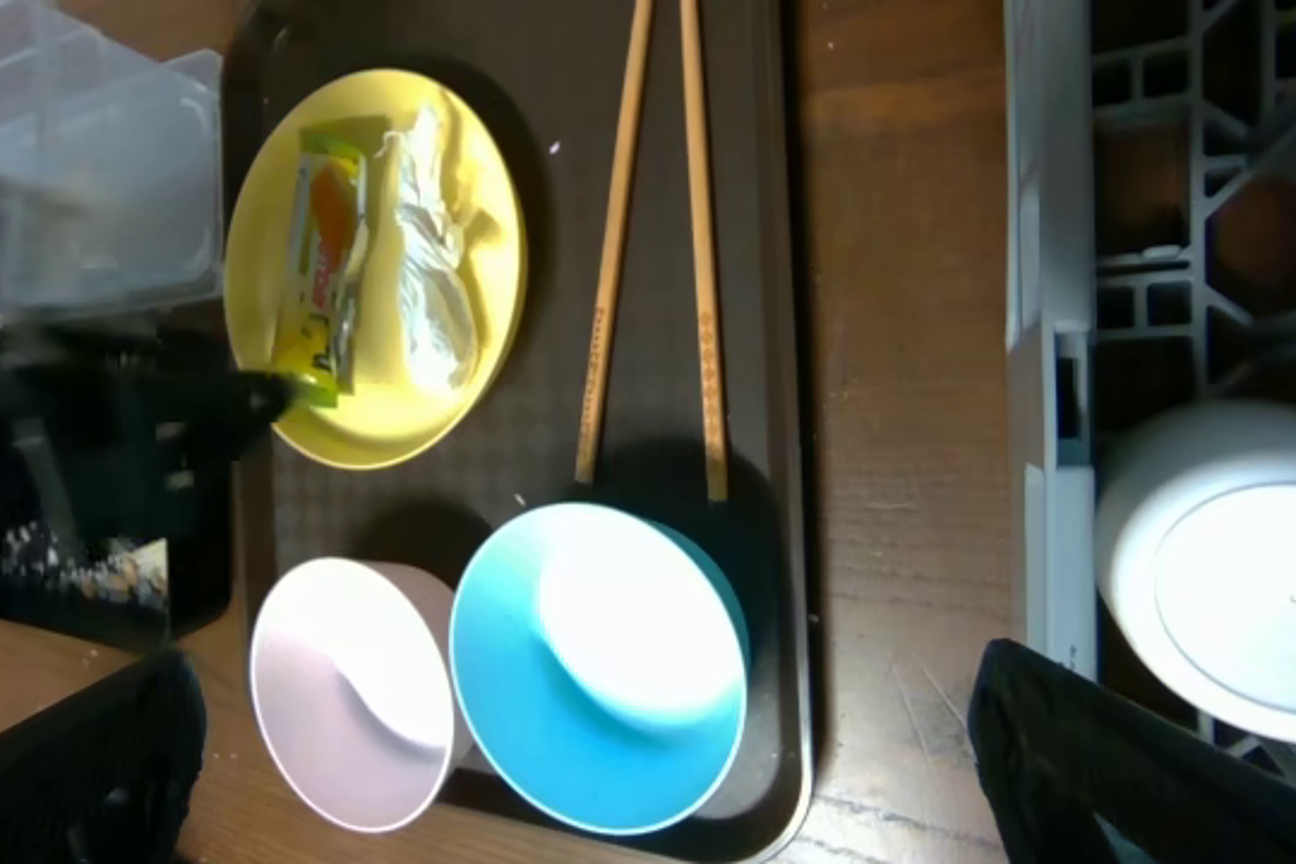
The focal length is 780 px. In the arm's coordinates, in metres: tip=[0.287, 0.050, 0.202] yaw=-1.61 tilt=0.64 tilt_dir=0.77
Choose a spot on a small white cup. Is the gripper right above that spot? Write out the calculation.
Small white cup: at (1227, 589)
Spot straight below the gripper: (853, 524)
Gap right in the image ≈ 0.086 m
Gap up in the image ≈ 0.004 m
Image right, in the arm's axes = (cos(yaw), sin(yaw)) = (cos(-1.61), sin(-1.61)) = (-0.039, -0.999)
Image up, in the arm's axes = (-sin(yaw), cos(yaw)) = (0.999, -0.039)
Move = gap right * image right + gap up * image up = 0.086 * (-0.039, -0.999) + 0.004 * (0.999, -0.039) = (0.001, -0.086) m
Goal = tip + move = (0.287, 0.050) + (0.001, -0.086) = (0.288, -0.036) m
Distance to move = sqrt(0.001^2 + (-0.086)^2) = 0.086 m
Lined up (within 0.02 m)? 0.086 >= 0.02, so no
